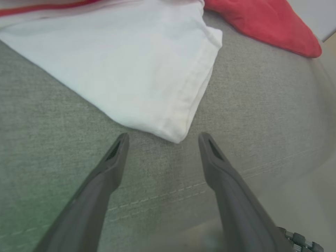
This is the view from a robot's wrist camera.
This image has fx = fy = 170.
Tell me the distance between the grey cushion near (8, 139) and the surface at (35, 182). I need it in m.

Approximately 0.025 m.

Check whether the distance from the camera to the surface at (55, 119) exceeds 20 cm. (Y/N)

N.

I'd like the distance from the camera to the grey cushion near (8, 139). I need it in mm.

Approximately 78 mm.

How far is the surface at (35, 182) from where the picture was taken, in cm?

Approximately 7.9 cm.

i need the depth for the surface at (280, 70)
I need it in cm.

Approximately 21.6 cm.

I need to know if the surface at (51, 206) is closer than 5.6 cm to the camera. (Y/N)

N.

